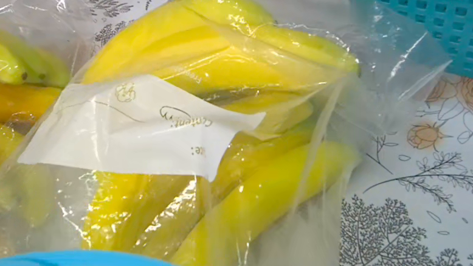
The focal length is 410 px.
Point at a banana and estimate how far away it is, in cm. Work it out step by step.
Pixel: (268, 194)
Edges: (242, 181), (276, 220)
Size in pixels = √((276 − 242)² + (220 − 181)²) = 52 px
Actual size ≈ 2.9 cm
Distance = focal length × actual size ÷ size in pixels = 410 × 2.9 ÷ 52 = 22.9 cm
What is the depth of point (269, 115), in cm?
21.8
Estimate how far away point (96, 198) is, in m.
0.21
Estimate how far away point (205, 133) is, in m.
0.20
